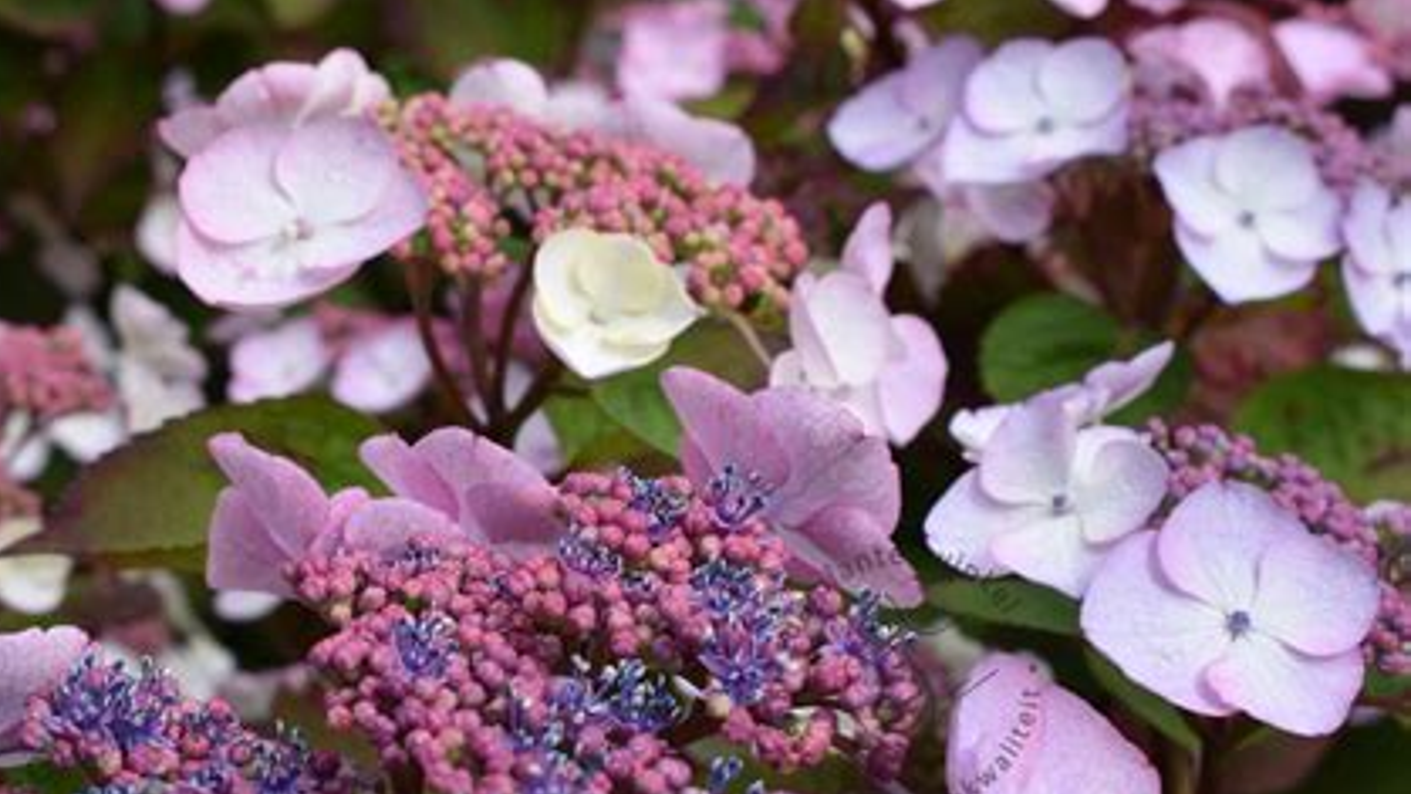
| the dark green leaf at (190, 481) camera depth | 20.5 inches |
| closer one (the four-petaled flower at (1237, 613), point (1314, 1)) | the four-petaled flower at (1237, 613) |
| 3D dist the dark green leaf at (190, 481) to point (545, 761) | 5.8 inches |
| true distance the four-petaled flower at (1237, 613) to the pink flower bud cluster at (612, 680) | 3.8 inches |
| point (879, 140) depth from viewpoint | 23.8 inches |
